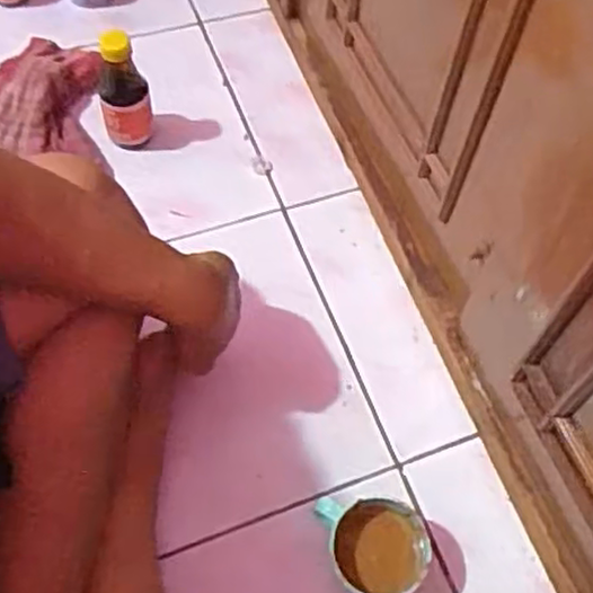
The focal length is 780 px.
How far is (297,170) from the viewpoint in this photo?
3.120 ft

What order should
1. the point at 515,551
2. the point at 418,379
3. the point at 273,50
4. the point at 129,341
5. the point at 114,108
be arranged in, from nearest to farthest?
the point at 129,341 < the point at 515,551 < the point at 418,379 < the point at 114,108 < the point at 273,50

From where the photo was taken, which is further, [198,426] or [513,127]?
[513,127]

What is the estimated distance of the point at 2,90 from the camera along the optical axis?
3.047 ft

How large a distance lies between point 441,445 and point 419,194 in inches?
9.67

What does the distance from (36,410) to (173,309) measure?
12.6cm

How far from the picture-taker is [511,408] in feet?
2.437

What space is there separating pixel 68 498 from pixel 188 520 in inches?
5.90

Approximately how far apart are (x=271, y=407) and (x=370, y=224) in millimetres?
239

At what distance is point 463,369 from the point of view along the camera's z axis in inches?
30.28

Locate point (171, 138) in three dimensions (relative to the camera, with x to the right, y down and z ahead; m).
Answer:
(-0.150, -0.191, 0.941)

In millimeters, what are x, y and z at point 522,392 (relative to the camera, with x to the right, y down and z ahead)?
(187, 79, 646)

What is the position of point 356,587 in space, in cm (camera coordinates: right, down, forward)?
(4.8, 23.0, 63.1)

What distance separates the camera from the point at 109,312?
610 mm

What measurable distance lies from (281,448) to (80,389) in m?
0.216

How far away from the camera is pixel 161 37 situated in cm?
102.9

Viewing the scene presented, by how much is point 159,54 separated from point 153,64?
0.071ft

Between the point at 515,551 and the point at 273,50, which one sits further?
the point at 273,50

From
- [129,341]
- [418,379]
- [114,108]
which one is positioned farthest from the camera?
[114,108]

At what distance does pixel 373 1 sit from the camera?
1.307 metres

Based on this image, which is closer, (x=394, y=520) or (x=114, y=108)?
(x=394, y=520)

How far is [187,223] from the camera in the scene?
0.868 meters

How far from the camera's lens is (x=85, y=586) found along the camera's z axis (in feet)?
1.868
